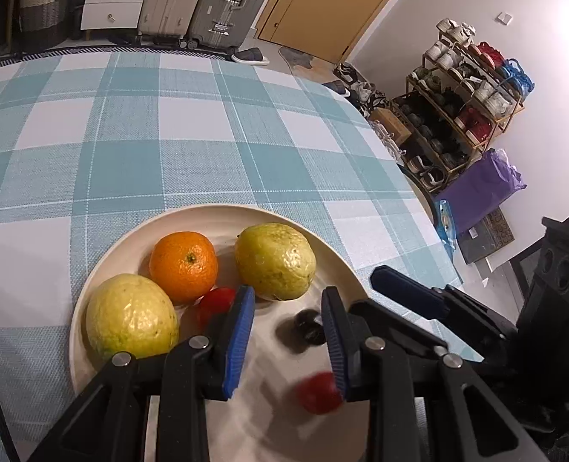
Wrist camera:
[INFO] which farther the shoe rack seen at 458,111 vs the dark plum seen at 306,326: the shoe rack
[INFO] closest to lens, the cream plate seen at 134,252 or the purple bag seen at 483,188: the cream plate
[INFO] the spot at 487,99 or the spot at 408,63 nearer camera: the spot at 487,99
